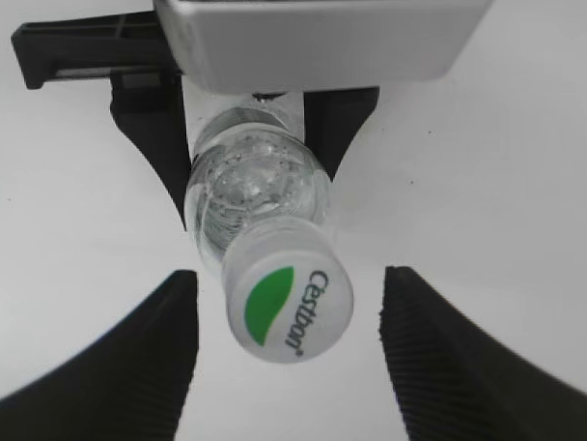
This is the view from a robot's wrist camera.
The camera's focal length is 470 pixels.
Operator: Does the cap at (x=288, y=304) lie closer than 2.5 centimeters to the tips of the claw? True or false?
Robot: true
